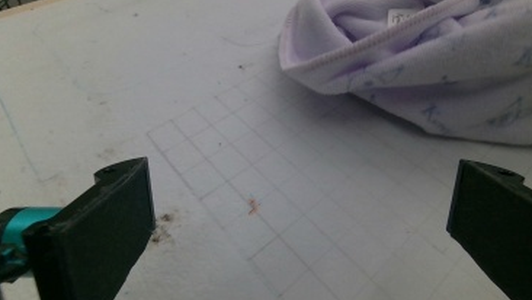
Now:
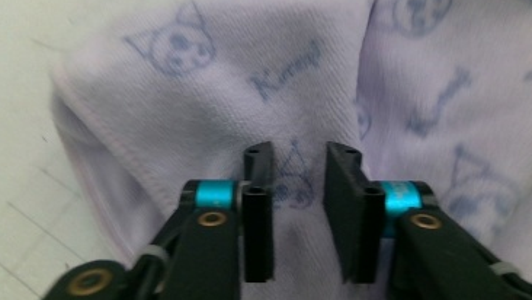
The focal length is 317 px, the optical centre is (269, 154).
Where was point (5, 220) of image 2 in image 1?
[188, 115]
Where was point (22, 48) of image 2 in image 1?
[215, 40]
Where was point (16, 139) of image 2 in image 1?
[203, 80]
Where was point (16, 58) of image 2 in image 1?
[211, 44]
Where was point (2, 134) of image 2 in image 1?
[195, 76]
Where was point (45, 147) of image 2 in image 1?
[219, 88]
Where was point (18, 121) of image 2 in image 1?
[206, 72]
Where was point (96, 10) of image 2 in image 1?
[263, 31]
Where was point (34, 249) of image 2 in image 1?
[202, 132]
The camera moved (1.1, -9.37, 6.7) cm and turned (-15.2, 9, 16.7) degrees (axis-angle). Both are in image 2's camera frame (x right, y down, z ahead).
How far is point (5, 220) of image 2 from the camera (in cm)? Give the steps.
Same point in image 1: (188, 115)
Lens distortion: small
With the camera's turn undone = (188, 115) rotated by (15.2, -9, -16.7) degrees = (103, 57)
Shift in y = 57 − 220 = -163 px
Pixels from centre = 57 − 154 = -97 px
Depth = (focal length × move down − pixels from centre × move ahead) ÷ shift = (317 × (-9.37) − (-97) × 6.7) ÷ (-163) = (-2970.29 − (-649.9)) ÷ (-163) = -2320.39 ÷ (-163) = 14.2 cm
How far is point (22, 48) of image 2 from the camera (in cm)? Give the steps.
Same point in image 1: (215, 40)
Lens distortion: small
With the camera's turn undone = (215, 40) rotated by (15.2, -9, -16.7) degrees = (99, -42)
Shift in y = -42 − 48 = -90 px
Pixels from centre = -42 − 154 = -196 px
Depth = (focal length × move down − pixels from centre × move ahead) ÷ shift = (317 × (-9.37) − (-196) × 6.7) ÷ (-90) = (-2970.29 − (-1313.2)) ÷ (-90) = -1657.09 ÷ (-90) = 18.4 cm
